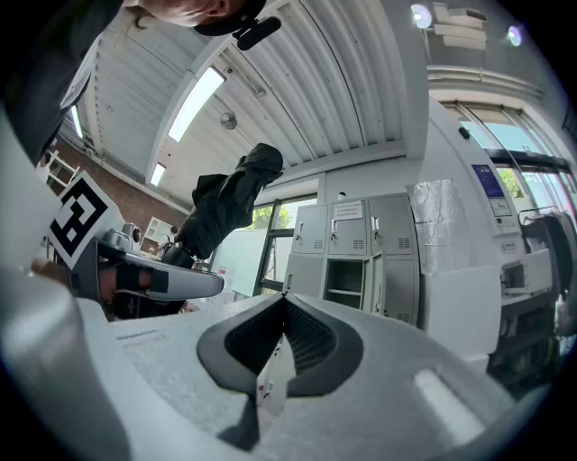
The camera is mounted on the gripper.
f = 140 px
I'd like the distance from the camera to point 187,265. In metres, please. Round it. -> Roughly 0.14 m.
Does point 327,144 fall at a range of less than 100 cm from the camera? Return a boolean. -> False
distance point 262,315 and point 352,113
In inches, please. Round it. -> It comes to 76 in.
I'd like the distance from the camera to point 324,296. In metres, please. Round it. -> Its depth is about 0.84 m.
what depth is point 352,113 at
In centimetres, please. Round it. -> The depth is 119 cm.
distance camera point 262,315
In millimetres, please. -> The depth is 79 mm.
